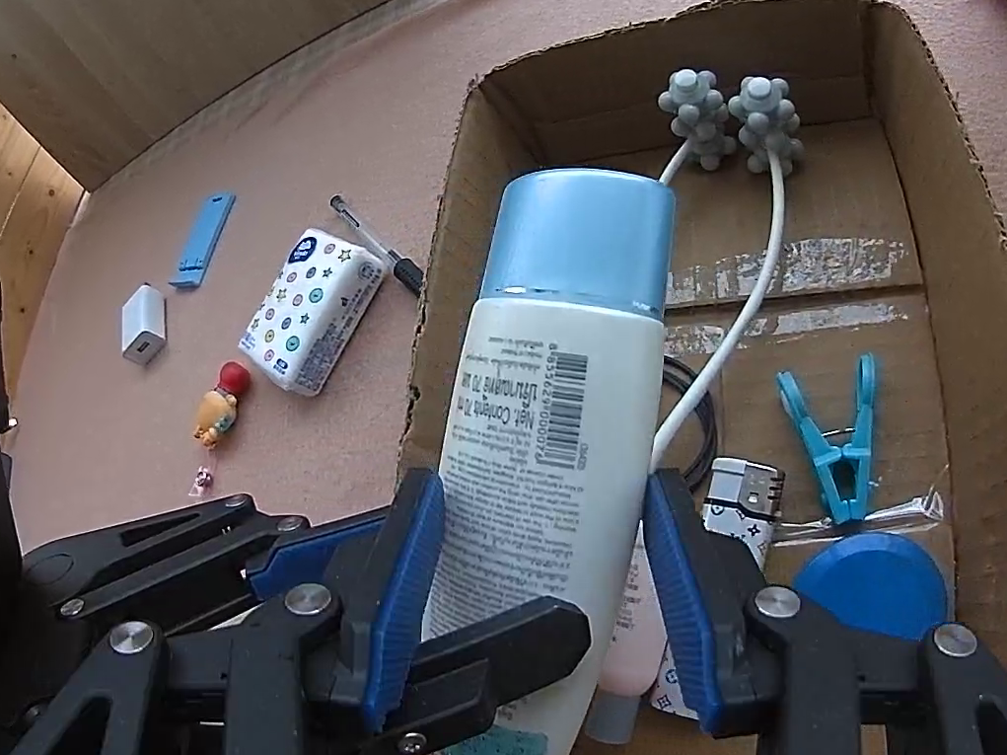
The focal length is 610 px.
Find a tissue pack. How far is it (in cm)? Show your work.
Location: (317, 310)
Edges: (271, 379), (349, 242)
Apparent size = √((349 - 271)² + (379 - 242)²) = 158 px
Real size ≈ 7.5 cm
Distance = focal length × real size / apparent size = 610 × 7.5 / 158 = 29.0 cm
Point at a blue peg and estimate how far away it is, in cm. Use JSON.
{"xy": [834, 433], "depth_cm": 17.2}
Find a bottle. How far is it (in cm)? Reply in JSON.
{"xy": [539, 394], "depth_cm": 11.3}
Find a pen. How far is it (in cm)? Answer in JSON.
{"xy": [381, 251], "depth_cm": 30.8}
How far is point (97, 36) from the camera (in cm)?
43.4
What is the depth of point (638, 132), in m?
0.247
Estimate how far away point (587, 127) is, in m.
0.249
